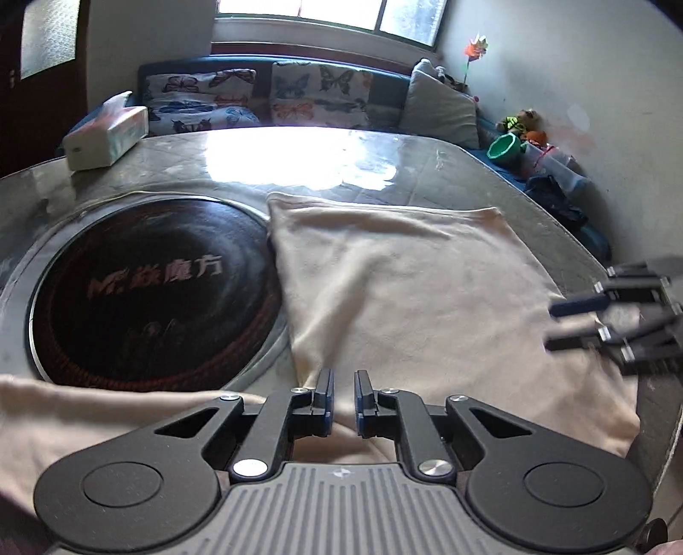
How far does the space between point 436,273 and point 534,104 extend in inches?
92.96

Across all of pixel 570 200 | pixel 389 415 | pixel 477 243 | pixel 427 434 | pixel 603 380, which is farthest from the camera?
pixel 570 200

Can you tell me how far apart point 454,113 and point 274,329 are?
225.5 cm

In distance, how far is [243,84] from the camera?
1333mm

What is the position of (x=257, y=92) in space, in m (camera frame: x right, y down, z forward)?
(-0.463, -1.126, 1.420)

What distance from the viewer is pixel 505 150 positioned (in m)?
1.725

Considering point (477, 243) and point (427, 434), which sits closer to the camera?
point (427, 434)

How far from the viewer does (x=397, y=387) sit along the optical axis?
0.174m

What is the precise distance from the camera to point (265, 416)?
0.275ft

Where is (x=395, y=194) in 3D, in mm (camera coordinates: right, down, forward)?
(63, -125, 363)

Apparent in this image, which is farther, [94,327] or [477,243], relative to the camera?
[477,243]

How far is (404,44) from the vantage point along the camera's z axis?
2114mm

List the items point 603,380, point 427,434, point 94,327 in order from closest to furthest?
point 427,434 < point 94,327 < point 603,380

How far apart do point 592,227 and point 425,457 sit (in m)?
2.108

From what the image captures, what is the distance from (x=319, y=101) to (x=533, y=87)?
1.578 metres

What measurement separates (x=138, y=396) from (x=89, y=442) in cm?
4.2

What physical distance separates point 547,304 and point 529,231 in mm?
179

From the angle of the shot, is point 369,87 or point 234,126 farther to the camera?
point 369,87

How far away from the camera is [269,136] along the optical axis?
1.419 ft

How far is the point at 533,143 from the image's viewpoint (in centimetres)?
162.1

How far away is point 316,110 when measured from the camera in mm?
1520

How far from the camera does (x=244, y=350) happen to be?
0.595 feet

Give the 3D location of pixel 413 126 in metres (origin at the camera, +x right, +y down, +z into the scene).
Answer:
(0.476, -1.154, 1.858)
